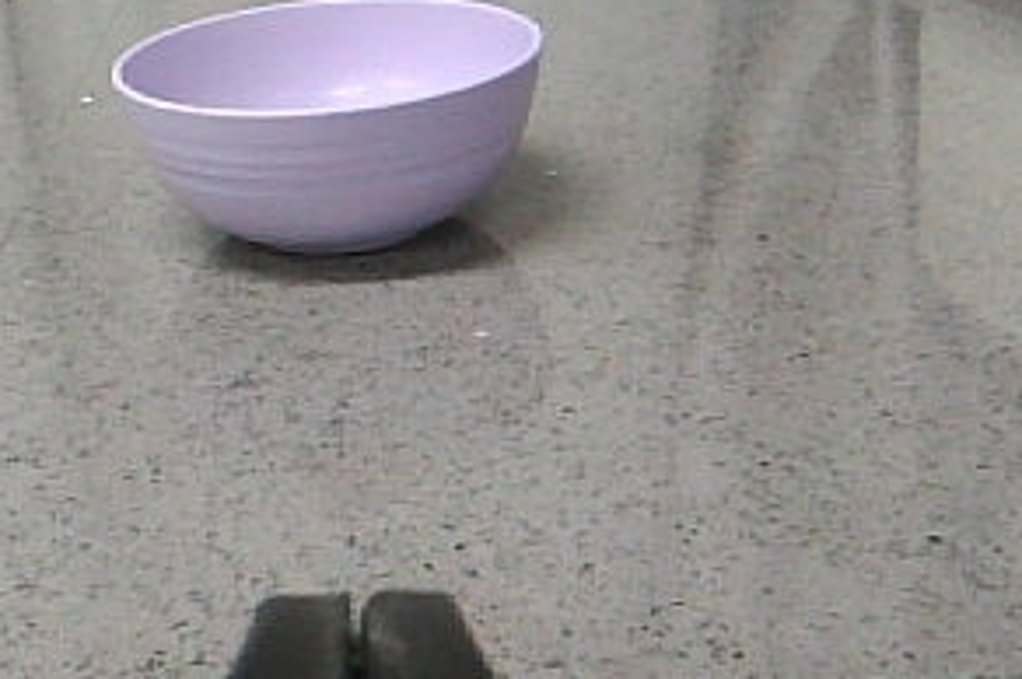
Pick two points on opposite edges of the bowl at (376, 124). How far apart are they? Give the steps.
True size ≈ 11.2 cm
Edge pixels: (138, 124), (523, 124)
Size in pixels = 523 - 138 = 385 px
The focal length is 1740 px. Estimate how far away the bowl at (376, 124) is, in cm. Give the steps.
Depth = focal length · true size / size in pixels = 1740 · 11.2 / 385 = 50.6 cm
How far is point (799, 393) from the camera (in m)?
0.425
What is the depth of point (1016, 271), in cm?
48.5
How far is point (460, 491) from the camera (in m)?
0.395
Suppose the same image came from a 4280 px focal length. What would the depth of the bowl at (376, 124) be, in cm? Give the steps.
Depth = focal length · true size / size in pixels = 4280 · 11.2 / 385 = 124.5 cm
